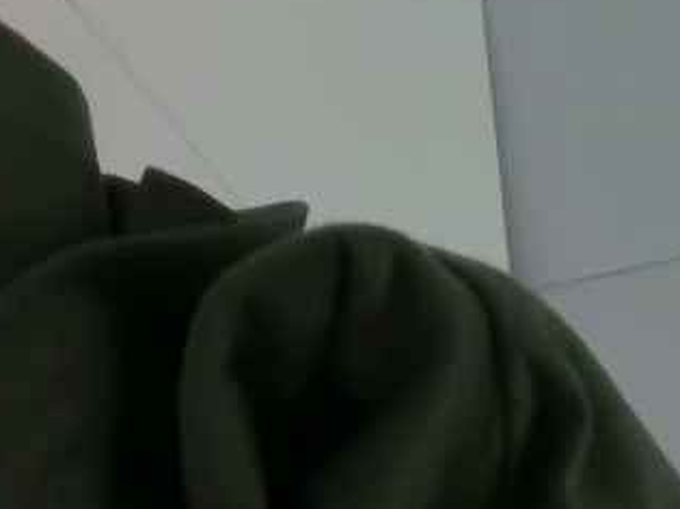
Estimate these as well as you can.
Operator: Checking: how far is the spot at pixel (72, 24) from my camera right now?
Robot: 373 mm
Operator: what is distance between the spot at pixel (139, 9) and the spot at pixel (303, 143)
Robot: 141 mm
Operator: What's the spatial distance between the spot at pixel (72, 24) and the spot at pixel (411, 106)?
Robot: 392 mm
Operator: dist the spot at pixel (599, 352) to the spot at pixel (640, 18)?
Robot: 269 mm
